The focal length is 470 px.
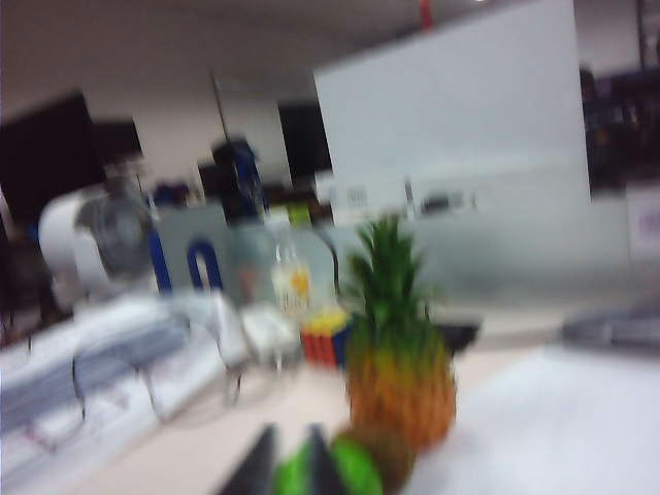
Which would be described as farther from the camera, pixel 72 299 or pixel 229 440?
pixel 72 299

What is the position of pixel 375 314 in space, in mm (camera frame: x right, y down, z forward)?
(35, 59, 407)

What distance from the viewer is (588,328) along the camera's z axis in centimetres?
54.0

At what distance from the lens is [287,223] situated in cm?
76.8

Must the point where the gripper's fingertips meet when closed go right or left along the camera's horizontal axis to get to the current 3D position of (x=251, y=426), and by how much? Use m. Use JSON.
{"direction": "left", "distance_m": 0.085}

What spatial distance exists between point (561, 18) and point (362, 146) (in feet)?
1.375

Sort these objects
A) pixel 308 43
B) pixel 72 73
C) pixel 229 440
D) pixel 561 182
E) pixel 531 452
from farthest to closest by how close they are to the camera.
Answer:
pixel 308 43
pixel 72 73
pixel 561 182
pixel 229 440
pixel 531 452

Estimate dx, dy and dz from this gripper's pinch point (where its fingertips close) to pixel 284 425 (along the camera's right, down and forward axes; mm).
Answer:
(-47, 158, 415)

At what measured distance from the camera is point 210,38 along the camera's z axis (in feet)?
16.048

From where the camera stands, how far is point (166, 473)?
466 mm

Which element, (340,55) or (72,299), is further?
(340,55)

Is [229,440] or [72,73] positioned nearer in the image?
[229,440]

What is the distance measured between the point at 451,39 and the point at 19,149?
5.362ft

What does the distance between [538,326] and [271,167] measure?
16.261 ft

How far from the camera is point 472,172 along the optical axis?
31.83 inches

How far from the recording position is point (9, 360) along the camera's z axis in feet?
2.116

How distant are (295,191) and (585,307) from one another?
2.361ft

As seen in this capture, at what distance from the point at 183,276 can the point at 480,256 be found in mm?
519

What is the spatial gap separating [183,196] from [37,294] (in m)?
3.311

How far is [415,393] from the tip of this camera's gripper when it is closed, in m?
0.323

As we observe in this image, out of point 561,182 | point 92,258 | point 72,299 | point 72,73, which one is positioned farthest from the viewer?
point 72,73

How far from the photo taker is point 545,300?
66.0 centimetres

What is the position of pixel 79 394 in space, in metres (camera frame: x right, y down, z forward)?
(-0.329, 0.191, 0.605)

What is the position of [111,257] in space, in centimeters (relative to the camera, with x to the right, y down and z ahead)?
(-45.4, 2.3, 95.5)

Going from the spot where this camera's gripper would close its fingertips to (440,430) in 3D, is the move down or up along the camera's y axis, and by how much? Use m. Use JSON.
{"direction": "down", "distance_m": 0.126}

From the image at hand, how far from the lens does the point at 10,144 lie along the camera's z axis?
68.00 inches

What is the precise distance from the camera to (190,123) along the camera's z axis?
185.61 inches
